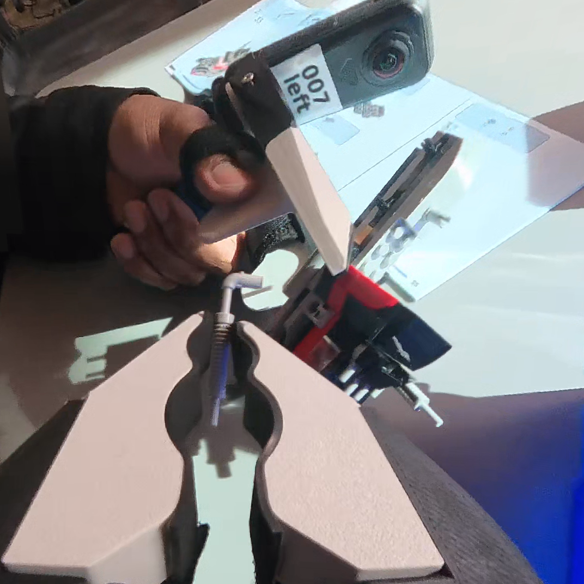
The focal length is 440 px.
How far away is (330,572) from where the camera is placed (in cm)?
6.1

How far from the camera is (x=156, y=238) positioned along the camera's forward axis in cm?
23.8

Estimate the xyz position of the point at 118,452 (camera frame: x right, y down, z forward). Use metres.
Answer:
(-0.033, 0.030, 0.075)

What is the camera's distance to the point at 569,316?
225mm

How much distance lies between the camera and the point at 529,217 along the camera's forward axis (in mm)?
263

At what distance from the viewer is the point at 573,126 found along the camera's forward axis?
293 mm

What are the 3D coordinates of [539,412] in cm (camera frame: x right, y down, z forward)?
(10.4, 5.5, 20.2)

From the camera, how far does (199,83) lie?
433 mm

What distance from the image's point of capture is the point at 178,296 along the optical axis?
29.2cm

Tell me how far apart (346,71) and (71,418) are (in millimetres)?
246

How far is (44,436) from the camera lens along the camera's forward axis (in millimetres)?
76

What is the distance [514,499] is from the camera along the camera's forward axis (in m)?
0.18

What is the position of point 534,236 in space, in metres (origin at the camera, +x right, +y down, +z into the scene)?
(0.121, -0.024, 0.255)

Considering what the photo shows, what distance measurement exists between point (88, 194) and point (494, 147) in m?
0.25
